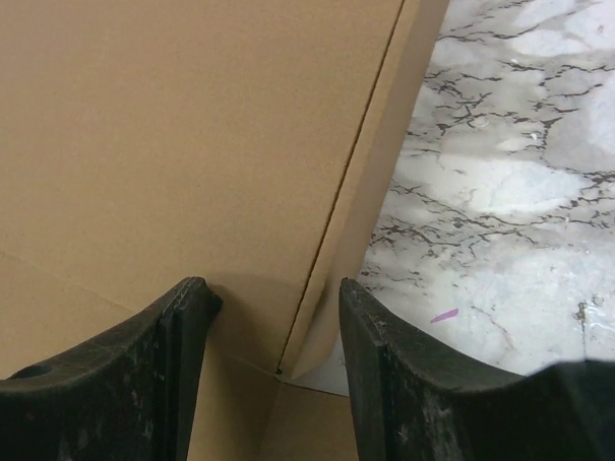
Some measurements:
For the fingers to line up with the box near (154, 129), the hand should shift 1.8 inches to the left.
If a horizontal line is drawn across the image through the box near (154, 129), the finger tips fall below it.
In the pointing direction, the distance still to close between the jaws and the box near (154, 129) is 2.2 inches.
